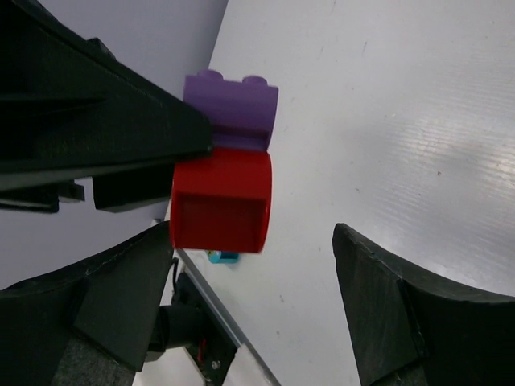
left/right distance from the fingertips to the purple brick Left 0.3 cm
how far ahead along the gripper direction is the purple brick 0.8 cm
